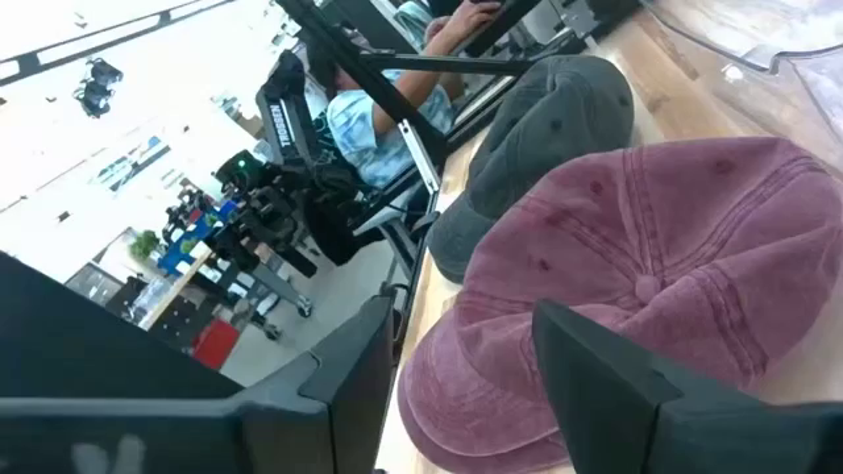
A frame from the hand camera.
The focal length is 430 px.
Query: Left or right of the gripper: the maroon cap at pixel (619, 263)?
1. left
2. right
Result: 2. right
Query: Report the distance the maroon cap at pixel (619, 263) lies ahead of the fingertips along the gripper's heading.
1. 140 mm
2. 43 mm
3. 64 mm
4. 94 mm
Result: 1. 140 mm
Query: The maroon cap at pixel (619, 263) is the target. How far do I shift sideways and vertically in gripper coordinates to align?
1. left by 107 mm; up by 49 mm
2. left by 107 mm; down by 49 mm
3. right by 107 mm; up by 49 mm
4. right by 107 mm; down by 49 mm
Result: 4. right by 107 mm; down by 49 mm
